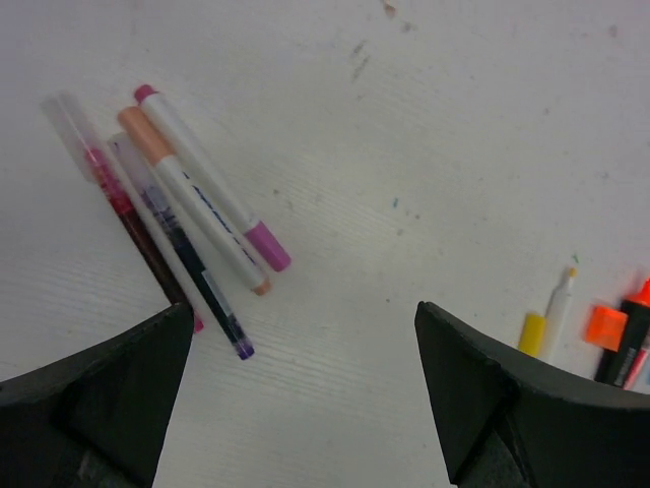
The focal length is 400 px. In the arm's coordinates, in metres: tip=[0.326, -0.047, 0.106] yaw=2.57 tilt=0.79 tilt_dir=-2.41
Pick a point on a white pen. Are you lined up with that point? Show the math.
White pen: pixel (208, 198)
Going straight down, the gripper lands at: (274, 274)
Error right in the image: about -0.037 m
Error up in the image: about 0.044 m
Image right, in the arm's axes = (cos(yaw), sin(yaw)) = (cos(2.57), sin(2.57)) = (-0.841, 0.541)
Image up, in the arm's axes = (-sin(yaw), cos(yaw)) = (-0.541, -0.841)
Move = error right * image right + error up * image up = -0.037 * (-0.841, 0.541) + 0.044 * (-0.541, -0.841) = (0.007, -0.057) m
Target = tip + move = (0.326, -0.047) + (0.007, -0.057) = (0.333, -0.104) m
Distance to move = sqrt(0.007^2 + (-0.057)^2) = 0.057 m
Lined up (within 0.02 m)? 0.057 >= 0.02, so no
